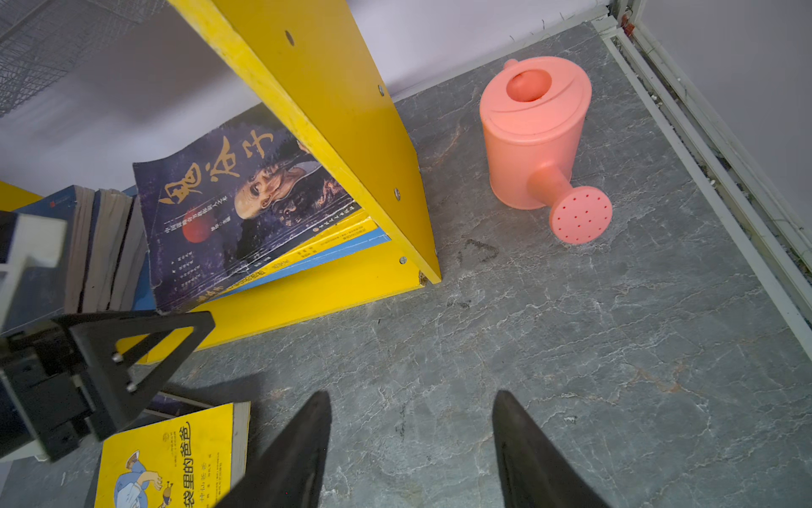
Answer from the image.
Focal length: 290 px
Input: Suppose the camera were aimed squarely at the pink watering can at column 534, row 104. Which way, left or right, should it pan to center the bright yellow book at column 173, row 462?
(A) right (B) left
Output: B
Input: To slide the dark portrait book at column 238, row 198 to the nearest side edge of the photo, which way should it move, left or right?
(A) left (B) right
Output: A
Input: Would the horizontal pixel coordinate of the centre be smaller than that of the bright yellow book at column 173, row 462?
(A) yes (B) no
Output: B
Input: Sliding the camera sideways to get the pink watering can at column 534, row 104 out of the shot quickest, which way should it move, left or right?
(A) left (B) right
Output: A
